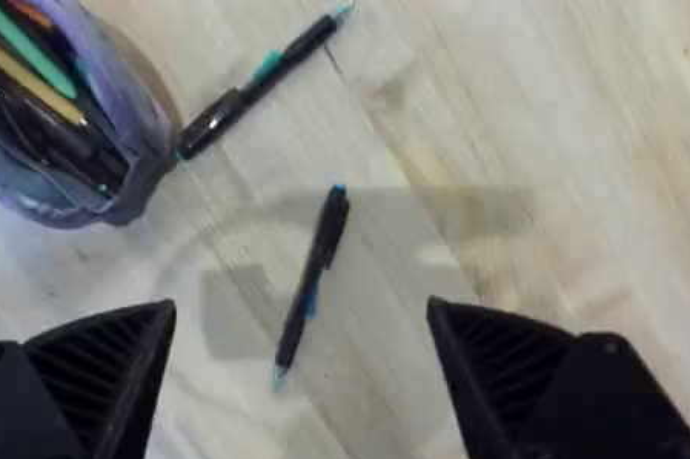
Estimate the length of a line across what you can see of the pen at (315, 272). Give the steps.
Physical span ≈ 14.7 cm
Opposite edges: (277, 389), (344, 186)
Span in the image = √((344 - 277)² + (389 - 186)²) = 214 px
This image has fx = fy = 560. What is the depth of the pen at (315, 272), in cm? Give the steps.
Depth = focal length · physical span / span in the image = 560 · 14.7 / 214 = 38.5 cm
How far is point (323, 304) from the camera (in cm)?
38.4
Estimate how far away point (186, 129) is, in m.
0.358
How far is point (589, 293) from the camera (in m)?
0.382
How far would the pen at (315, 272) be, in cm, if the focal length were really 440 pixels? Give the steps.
Depth = focal length · physical span / span in the image = 440 · 14.7 / 214 = 30.2 cm
